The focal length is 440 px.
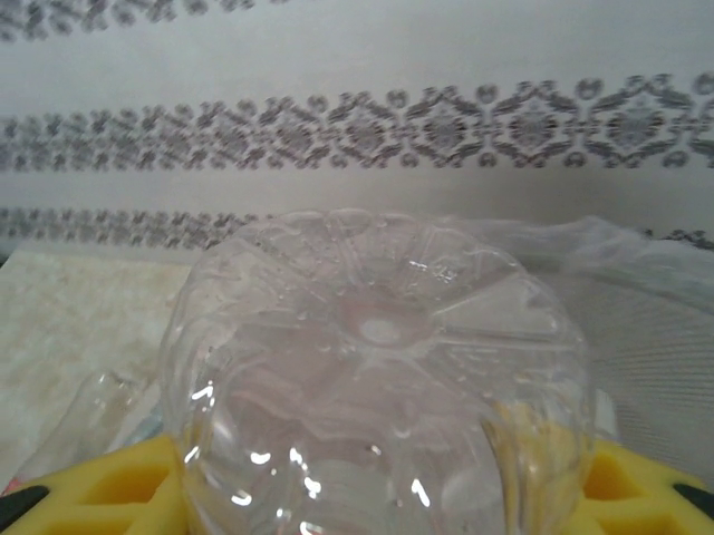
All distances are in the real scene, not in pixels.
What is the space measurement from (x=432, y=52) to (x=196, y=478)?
26.9 cm

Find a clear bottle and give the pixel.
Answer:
(379,357)

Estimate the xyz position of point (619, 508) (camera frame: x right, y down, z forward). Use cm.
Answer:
(3.5, 3.2, 5.8)

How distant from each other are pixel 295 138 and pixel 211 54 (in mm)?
84

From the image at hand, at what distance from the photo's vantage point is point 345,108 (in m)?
0.32

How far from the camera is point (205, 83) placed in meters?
0.33

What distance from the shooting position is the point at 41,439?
487 millimetres

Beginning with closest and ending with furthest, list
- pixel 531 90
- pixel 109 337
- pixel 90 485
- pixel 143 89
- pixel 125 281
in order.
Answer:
pixel 90 485 < pixel 531 90 < pixel 143 89 < pixel 109 337 < pixel 125 281

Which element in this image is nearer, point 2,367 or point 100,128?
point 100,128

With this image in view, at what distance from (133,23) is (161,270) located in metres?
0.36

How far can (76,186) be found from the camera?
1.621 feet

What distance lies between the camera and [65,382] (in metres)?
0.53

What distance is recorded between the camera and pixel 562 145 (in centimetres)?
29.6

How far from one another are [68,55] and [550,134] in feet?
1.20

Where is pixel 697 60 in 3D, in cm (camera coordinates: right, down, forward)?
(18.3, -11.4, 23.3)

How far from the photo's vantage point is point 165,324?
53.9 centimetres

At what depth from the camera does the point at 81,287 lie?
614mm

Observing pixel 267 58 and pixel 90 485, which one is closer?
pixel 90 485
